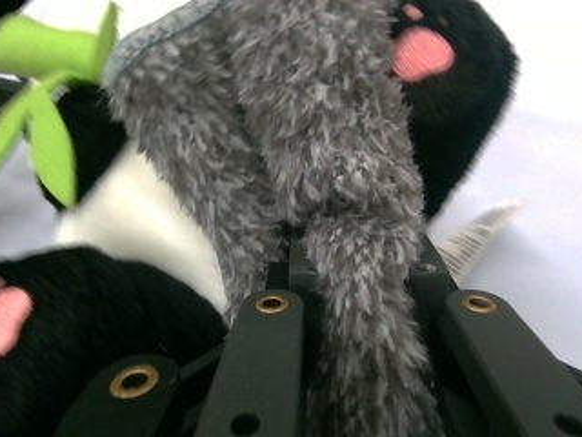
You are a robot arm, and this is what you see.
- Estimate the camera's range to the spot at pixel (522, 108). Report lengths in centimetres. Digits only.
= 19.0
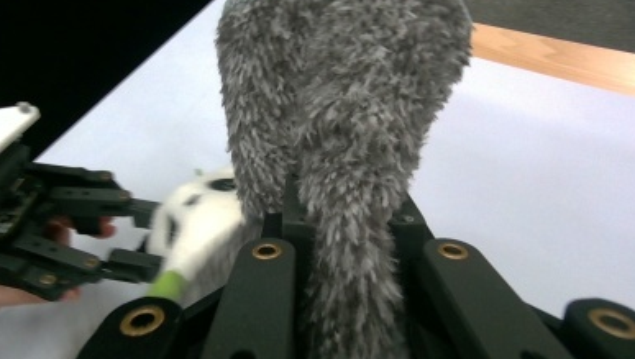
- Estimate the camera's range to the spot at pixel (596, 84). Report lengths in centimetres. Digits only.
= 31.5
